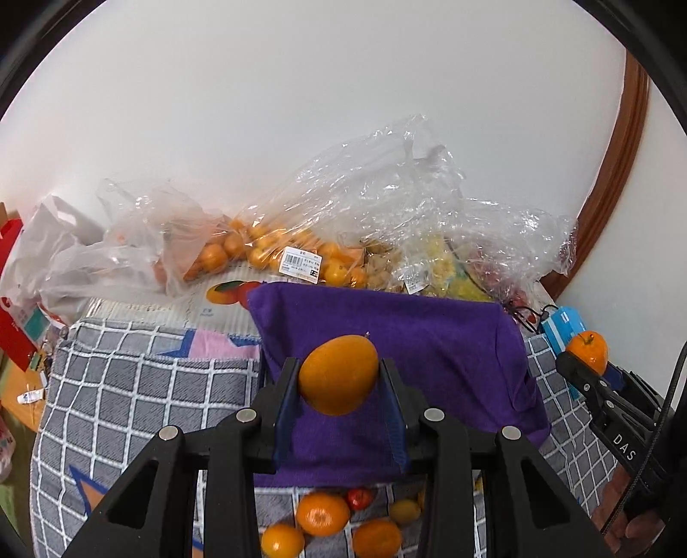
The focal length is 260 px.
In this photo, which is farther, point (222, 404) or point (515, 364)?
point (515, 364)

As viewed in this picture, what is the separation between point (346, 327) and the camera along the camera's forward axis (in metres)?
0.31

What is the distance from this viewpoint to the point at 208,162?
1.044ft

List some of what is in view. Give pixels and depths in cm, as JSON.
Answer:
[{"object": "purple cloth", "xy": [430, 344], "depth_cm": 31.7}, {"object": "grey checked cloth", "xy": [142, 386], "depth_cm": 20.5}, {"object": "white wall", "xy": [301, 107], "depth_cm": 28.3}]

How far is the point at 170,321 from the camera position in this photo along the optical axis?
26.8 cm

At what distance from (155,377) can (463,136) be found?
0.52 meters

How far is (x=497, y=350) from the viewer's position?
31.9 centimetres

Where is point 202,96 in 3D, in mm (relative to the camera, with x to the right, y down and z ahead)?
(-185, -273, 243)

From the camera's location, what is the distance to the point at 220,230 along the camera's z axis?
0.34 meters

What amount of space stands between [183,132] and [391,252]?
35.4cm

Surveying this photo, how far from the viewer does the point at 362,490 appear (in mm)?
177

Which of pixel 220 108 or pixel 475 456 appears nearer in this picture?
pixel 475 456

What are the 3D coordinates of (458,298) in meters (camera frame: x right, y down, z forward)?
(0.175, 0.000, 0.361)

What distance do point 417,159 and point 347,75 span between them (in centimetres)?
16.3

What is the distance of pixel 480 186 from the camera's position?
38.5cm

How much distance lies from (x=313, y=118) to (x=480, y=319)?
1.196 feet

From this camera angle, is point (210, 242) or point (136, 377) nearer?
point (136, 377)

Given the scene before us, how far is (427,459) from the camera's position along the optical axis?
62 mm
